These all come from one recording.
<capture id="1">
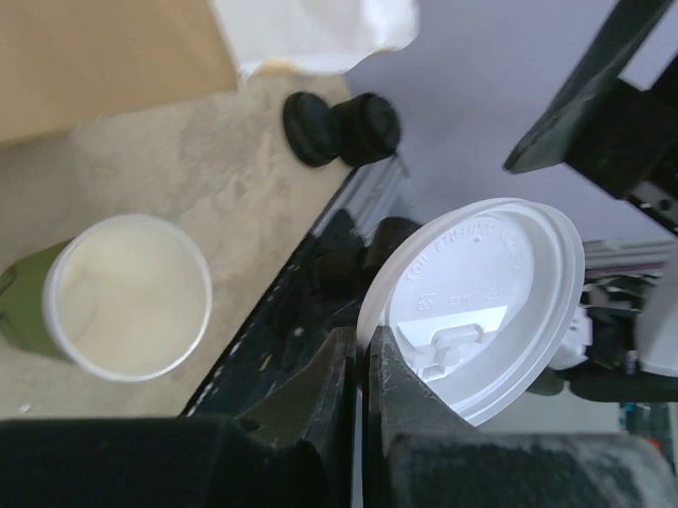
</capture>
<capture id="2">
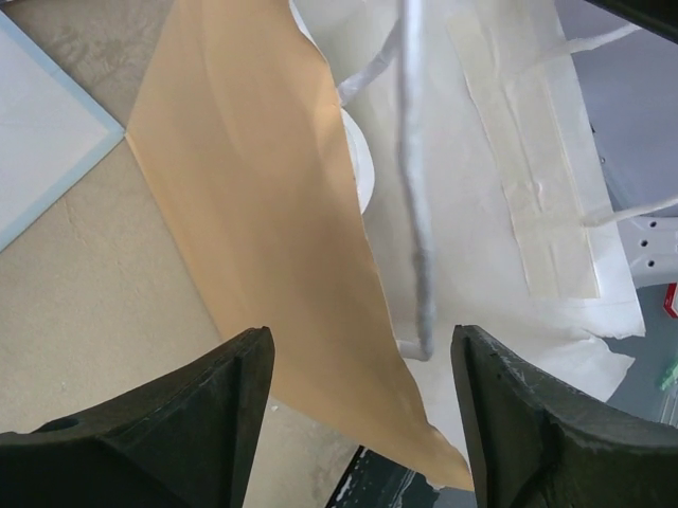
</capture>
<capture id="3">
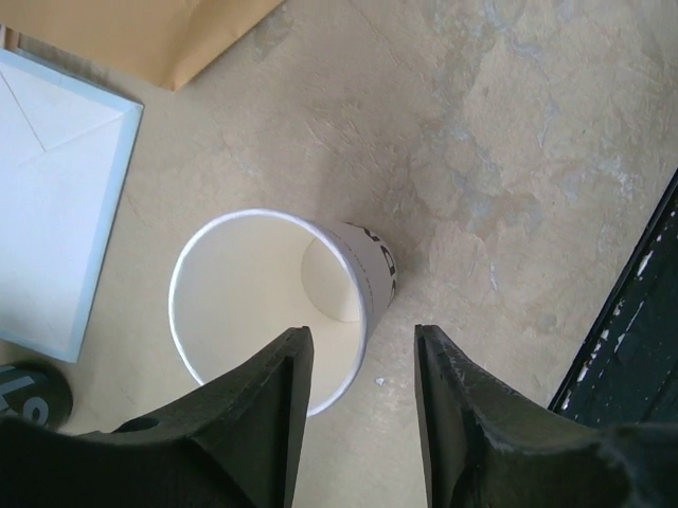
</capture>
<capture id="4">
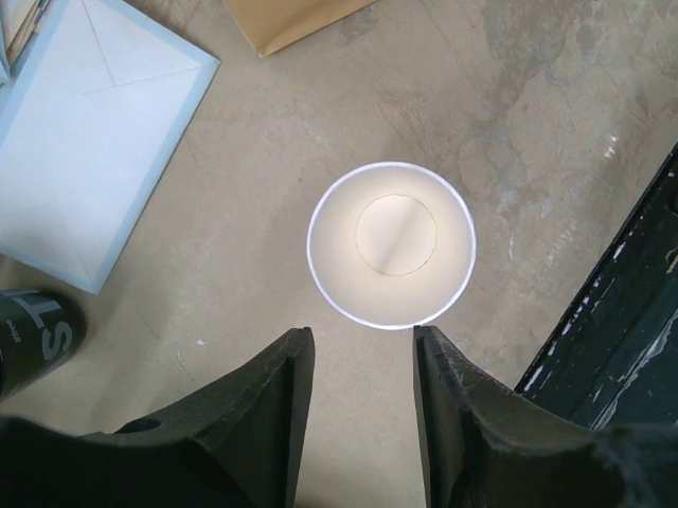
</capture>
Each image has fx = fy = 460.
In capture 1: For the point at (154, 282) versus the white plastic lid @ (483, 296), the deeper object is the point at (154, 282).
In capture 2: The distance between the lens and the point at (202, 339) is 36.9 cm.
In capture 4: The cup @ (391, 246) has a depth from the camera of 34.0 cm.
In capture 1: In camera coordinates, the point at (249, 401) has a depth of 44.4 cm.
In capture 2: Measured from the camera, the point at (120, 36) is 35.3 cm away.
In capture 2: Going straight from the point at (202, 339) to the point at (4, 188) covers 16.1 cm.
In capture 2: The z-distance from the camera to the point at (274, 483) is 39.1 cm.
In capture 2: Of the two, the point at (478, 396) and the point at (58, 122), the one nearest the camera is the point at (478, 396).
